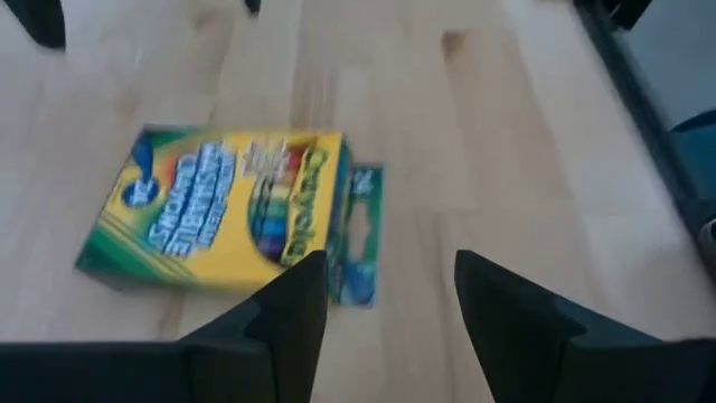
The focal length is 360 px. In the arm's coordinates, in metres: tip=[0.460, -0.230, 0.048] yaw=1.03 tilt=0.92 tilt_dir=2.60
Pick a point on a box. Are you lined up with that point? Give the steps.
Box: at (227, 203)
Spot straight below the gripper: (386, 312)
Gap right in the picture ≈ -0.065 m
Gap up in the picture ≈ 0.038 m
Picture right, in the arm's axes = (cos(yaw), sin(yaw)) = (cos(1.03), sin(1.03)) = (0.515, 0.857)
Picture up, in the arm's axes = (-sin(yaw), cos(yaw)) = (-0.857, 0.515)
Move = gap right × picture right + gap up × picture up = -0.065 × (0.515, 0.857) + 0.038 × (-0.857, 0.515) = (-0.066, -0.036) m
Goal = tip + move = (0.460, -0.230) + (-0.066, -0.036) = (0.394, -0.266) m
Distance to move = √((-0.066)² + (-0.036)²) = 0.075 m
Lined up (within 0.02 m)? 0.075 ≥ 0.02, so no
